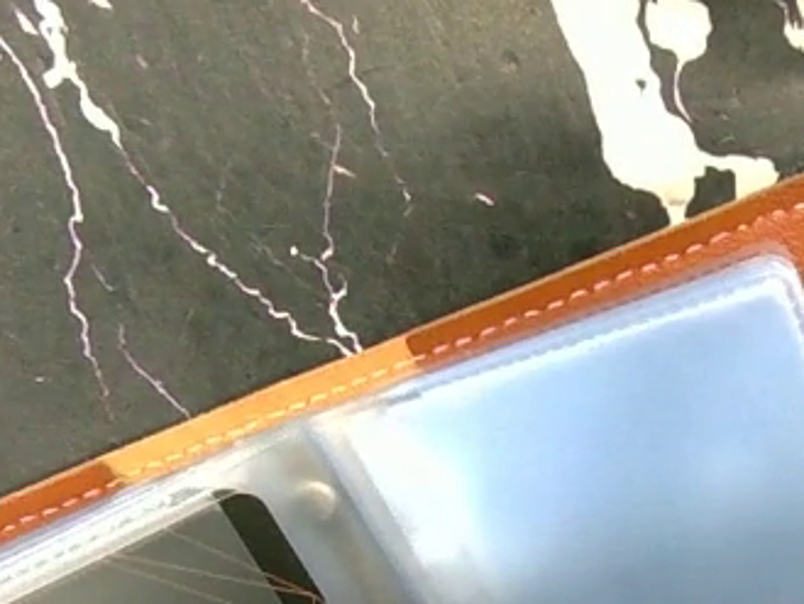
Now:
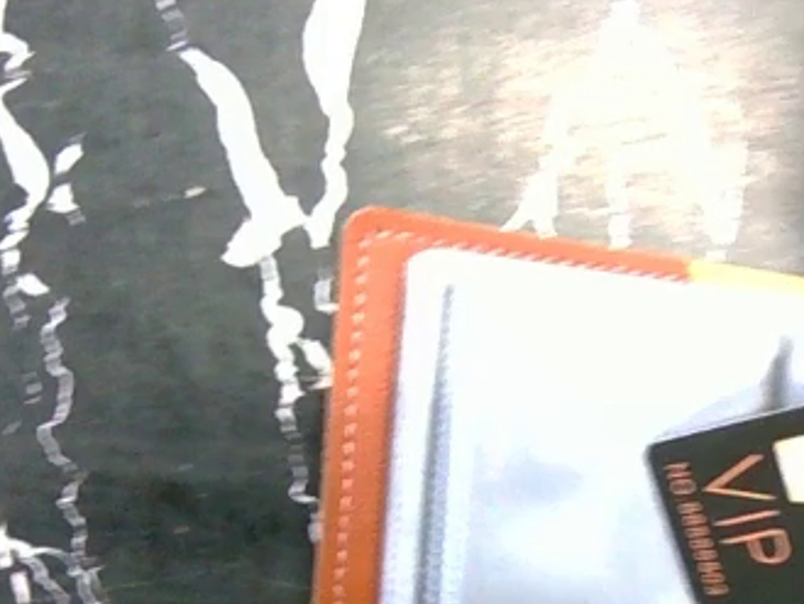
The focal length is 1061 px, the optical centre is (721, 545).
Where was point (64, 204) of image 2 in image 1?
out of view
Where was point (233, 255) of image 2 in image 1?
out of view
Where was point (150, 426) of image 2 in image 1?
out of view
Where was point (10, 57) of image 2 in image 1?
out of view
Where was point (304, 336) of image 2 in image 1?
out of view
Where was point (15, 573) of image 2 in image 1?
out of view
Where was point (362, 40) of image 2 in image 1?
out of view
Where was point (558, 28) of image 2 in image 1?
out of view
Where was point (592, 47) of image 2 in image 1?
out of view
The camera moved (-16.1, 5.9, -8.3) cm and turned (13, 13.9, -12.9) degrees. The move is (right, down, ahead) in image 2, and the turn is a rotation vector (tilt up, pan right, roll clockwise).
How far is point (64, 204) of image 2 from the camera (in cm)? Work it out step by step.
Same point in image 1: out of view, so can't triangulate
Depth by eye ~ 16.1 cm
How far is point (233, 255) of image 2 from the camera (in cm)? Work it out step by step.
Same point in image 1: out of view, so can't triangulate
Depth by eye ~ 16.8 cm
